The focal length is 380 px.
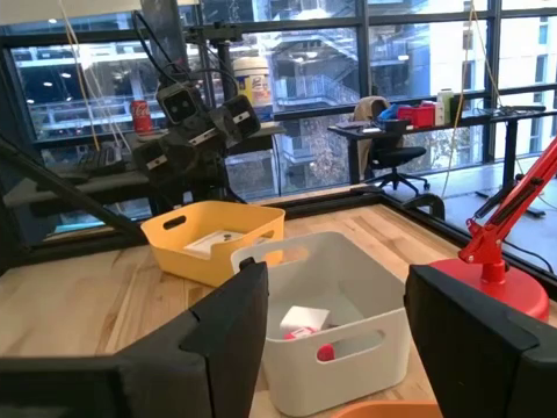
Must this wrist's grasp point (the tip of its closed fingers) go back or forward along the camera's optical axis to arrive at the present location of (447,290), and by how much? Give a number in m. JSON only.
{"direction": "back", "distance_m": 0.027}

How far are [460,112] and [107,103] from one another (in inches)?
112.12

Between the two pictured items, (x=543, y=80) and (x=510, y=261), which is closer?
(x=510, y=261)

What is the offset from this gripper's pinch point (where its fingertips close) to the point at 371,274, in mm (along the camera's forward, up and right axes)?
(287, -51, 81)

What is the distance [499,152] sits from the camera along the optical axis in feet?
11.991

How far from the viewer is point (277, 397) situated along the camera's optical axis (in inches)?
12.15

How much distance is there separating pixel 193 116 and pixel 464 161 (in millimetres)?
3710

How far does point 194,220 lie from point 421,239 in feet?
1.291

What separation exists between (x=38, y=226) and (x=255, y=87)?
2.299ft

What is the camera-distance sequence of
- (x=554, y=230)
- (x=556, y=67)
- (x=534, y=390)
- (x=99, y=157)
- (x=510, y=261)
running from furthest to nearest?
(x=556, y=67), (x=554, y=230), (x=99, y=157), (x=510, y=261), (x=534, y=390)

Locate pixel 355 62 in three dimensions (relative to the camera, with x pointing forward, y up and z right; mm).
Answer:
(3475, 1373, 726)

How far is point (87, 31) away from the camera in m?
3.175

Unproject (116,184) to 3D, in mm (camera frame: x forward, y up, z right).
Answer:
(1051, 68, -436)

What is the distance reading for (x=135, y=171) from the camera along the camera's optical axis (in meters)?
1.141

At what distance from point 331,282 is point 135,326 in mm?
247

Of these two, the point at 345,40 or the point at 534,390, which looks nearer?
the point at 534,390

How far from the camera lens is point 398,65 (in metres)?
3.514

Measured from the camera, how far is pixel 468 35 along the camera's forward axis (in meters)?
3.462

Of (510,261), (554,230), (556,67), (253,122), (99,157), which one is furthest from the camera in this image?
(556,67)

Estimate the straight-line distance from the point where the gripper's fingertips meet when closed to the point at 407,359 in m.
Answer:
0.257

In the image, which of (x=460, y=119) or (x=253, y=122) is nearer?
(x=253, y=122)

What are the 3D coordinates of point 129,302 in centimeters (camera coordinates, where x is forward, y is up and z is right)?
(53.5, -12.9, -20.5)

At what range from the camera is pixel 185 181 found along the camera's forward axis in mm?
742

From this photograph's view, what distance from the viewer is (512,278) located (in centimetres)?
41.0

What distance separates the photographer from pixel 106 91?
3.322 m

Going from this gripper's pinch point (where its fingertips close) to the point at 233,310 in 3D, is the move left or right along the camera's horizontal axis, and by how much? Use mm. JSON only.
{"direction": "left", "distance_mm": 27}

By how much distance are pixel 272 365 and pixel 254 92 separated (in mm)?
1003
